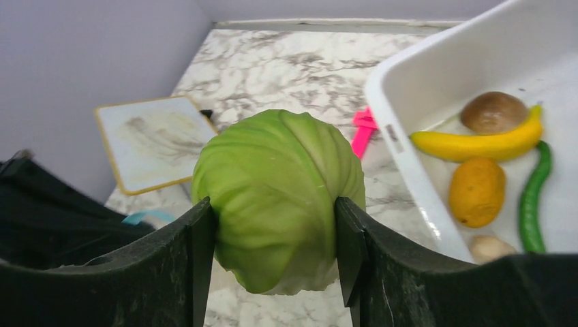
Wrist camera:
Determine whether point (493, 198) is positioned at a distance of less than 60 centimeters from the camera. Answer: Yes.
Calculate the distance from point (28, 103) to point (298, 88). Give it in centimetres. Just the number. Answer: 59
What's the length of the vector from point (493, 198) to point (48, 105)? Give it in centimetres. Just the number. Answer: 86
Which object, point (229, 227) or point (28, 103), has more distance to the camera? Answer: point (28, 103)
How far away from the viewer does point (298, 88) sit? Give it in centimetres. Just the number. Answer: 62
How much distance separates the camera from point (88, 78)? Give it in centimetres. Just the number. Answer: 71
